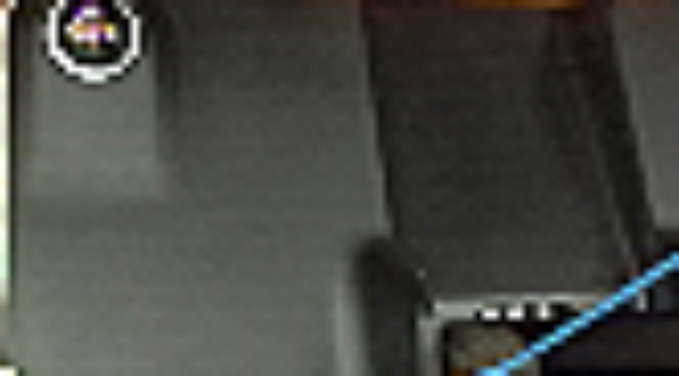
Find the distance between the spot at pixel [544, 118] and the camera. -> 54.3 centimeters or so.
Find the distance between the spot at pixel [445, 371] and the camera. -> 39.3 centimeters or so.
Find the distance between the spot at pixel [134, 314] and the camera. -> 40.1 centimeters or so.
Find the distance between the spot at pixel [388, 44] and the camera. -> 52.2 centimeters or so.
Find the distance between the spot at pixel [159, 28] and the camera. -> 44.4 centimeters or so.
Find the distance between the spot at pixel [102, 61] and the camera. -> 42.9 centimeters or so.
